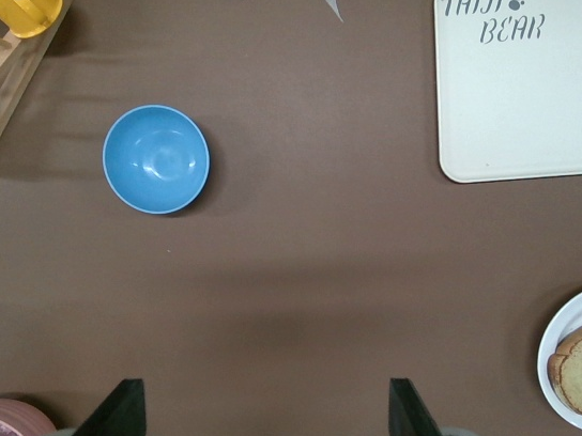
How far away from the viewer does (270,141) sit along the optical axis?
1.848 feet

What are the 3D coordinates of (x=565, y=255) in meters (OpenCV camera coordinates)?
(0.379, 0.053, 0.564)

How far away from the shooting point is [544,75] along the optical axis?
0.544 metres

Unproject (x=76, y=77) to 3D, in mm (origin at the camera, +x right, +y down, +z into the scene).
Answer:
(-290, -190, 564)

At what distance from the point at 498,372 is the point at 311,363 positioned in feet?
0.880

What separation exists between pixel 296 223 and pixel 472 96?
0.946 ft

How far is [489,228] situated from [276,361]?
352mm

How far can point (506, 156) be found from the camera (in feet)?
1.817

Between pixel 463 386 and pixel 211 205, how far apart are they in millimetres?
444

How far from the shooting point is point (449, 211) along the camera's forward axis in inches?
22.19

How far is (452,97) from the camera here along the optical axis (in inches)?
21.70

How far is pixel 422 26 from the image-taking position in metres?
0.545

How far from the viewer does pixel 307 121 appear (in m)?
0.560

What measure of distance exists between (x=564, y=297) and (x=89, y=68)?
72.6 centimetres

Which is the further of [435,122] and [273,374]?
[273,374]

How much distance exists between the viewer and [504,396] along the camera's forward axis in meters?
0.586

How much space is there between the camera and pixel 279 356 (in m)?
0.590

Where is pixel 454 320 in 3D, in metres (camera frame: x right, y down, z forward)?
(0.230, 0.144, 0.577)

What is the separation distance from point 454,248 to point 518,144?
162 mm

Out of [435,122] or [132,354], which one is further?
[132,354]
